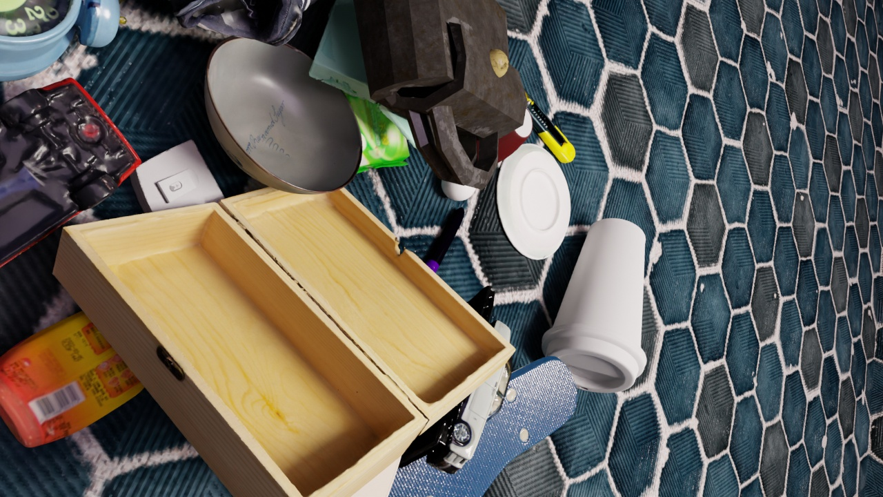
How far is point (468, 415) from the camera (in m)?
0.606
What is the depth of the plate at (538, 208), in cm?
84.6
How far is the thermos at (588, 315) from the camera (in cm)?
85.6
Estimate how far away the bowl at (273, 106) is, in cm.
54.5
